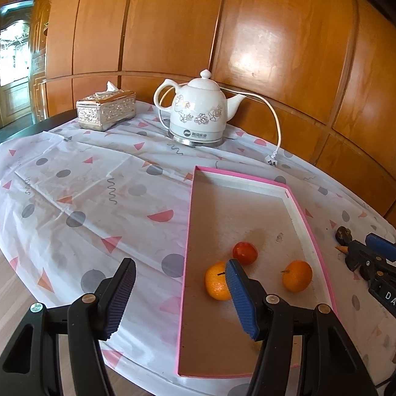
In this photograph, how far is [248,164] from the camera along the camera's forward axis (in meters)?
0.406

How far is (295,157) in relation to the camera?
500mm

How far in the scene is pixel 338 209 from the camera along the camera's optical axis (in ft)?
1.261

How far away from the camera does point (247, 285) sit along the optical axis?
0.086 metres

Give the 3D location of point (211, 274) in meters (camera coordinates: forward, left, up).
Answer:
(0.172, -0.014, -0.074)

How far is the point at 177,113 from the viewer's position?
1.414 feet

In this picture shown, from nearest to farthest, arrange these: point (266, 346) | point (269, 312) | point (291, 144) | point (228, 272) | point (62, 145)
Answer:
1. point (266, 346)
2. point (269, 312)
3. point (228, 272)
4. point (62, 145)
5. point (291, 144)

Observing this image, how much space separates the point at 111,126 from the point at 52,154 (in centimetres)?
20.9

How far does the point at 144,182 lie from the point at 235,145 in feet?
1.036

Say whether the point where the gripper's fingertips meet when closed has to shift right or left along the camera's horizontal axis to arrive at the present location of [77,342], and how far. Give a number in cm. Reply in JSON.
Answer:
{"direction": "left", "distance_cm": 2.7}

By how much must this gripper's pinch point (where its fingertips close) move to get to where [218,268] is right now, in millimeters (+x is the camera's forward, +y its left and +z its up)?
(47, -34, -24)

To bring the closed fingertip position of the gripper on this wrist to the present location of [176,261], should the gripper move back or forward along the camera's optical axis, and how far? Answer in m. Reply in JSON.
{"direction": "forward", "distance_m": 0.080}

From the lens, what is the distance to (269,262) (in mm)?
228

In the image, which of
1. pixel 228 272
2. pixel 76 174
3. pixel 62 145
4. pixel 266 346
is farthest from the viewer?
pixel 62 145

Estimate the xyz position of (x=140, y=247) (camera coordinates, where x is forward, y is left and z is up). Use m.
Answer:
(0.211, 0.069, -0.059)

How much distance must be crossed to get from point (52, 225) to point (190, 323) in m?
0.218

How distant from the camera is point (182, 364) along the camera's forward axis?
0.118m

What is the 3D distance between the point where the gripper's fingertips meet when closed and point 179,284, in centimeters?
7.6

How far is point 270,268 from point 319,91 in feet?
1.636

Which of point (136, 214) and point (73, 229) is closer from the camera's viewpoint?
point (73, 229)

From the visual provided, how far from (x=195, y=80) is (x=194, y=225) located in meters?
0.370

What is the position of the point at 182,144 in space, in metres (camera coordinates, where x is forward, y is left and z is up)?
(0.449, 0.036, 0.132)

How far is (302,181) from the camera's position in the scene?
0.393 meters

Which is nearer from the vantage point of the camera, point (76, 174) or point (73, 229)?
point (73, 229)

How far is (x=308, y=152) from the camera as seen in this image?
1.626ft

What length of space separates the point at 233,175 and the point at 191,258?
0.179 metres

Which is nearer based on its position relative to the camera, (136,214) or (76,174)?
(136,214)
